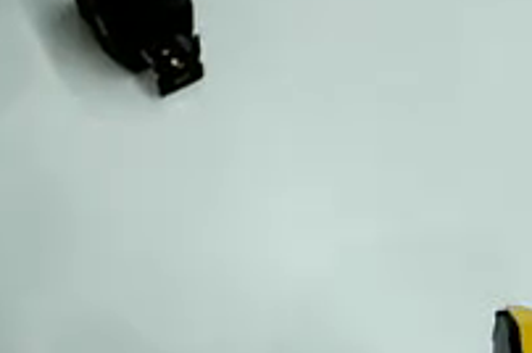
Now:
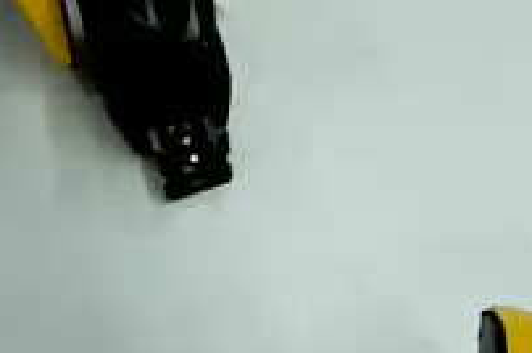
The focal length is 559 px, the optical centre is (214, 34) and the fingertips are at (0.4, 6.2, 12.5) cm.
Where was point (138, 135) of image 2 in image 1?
[131, 56]
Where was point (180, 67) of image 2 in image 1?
out of view
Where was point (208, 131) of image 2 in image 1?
[182, 43]
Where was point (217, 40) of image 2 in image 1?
out of view
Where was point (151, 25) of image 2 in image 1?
out of view
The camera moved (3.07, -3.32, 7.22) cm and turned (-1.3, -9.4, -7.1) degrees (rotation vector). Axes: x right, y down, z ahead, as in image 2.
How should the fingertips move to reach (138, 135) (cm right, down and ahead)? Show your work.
Match in image 1: (131, 56)
Lens distortion: small
Without the rotation = (131, 56) rotated by (1.3, 9.4, 7.1) degrees = (222, 38)
Disparity in y = 38 - 135 = -97 px
Pixels from centre = 38 - 34 = 4 px
Depth = (focal length · move down - pixels from centre · move ahead) / disparity = (559 · (-3.32) - 4 · 7.22) / (-97) = (-1855.88 - 28.88) / (-97) = -1884.76 / (-97) = 19.4 cm
Right of the camera = (x - centre x) · depth / focal length = (138 - 214) · 19.4 / 559 = -2.6 cm
Down from the camera = (y - centre y) · depth / focal length = (135 - 34) · 19.4 / 559 = 3.5 cm
From the fingertips = (right, down, depth) - fingertips = (-2.6, 3.5, 19.4) - (0.4, 6.2, 12.5) = (-3.0, -2.7, 6.9) cm
Between the fingers? no
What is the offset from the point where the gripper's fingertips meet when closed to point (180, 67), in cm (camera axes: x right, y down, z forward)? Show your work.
Match in image 1: out of view, so can't triangulate
Depth by eye ≈ 18.8 cm
Right of the camera = (x - centre x) · depth / focal length = (180 - 214) · 18.8 / 559 = -1.1 cm
Down from the camera = (y - centre y) · depth / focal length = (67 - 34) · 18.8 / 559 = 1.1 cm
From the fingertips = (right, down, depth) - fingertips = (-1.1, 1.1, 18.8) - (0.4, 6.2, 12.5) = (-1.5, -5.1, 6.3) cm
Between the fingers? no
